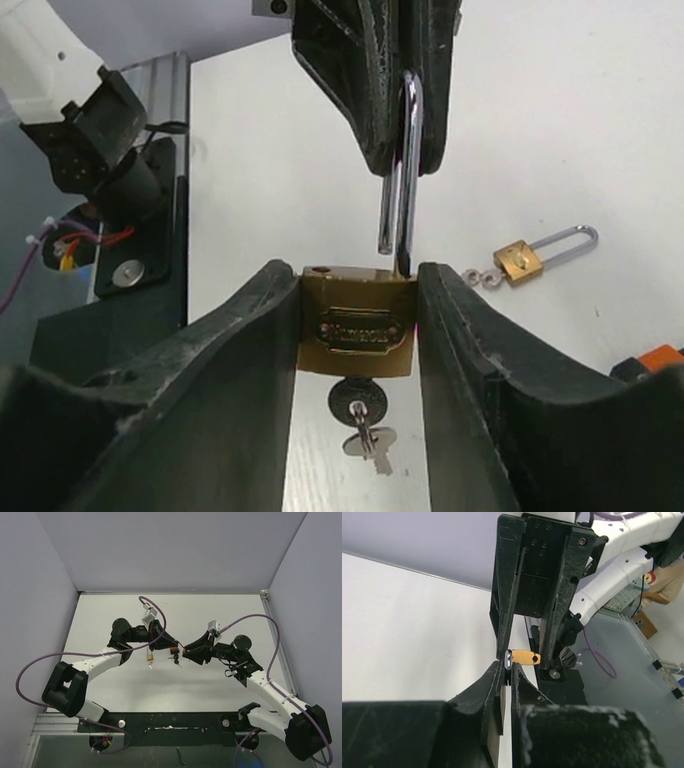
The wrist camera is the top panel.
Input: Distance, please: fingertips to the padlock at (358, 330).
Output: 0.6 inches, roughly.
